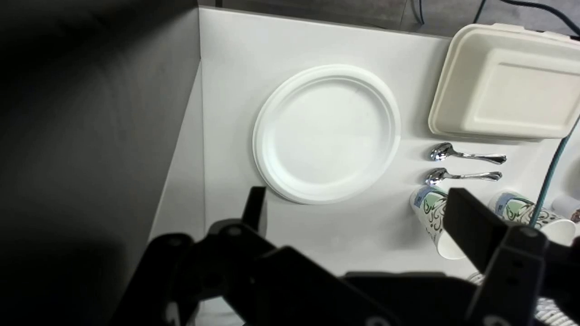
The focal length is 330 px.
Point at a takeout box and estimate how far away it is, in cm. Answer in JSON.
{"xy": [521, 90], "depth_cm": 44.5}
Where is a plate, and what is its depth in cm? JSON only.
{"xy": [331, 131], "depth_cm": 49.4}
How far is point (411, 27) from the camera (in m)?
1.219
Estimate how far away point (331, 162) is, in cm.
52.0
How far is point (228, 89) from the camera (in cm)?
44.3
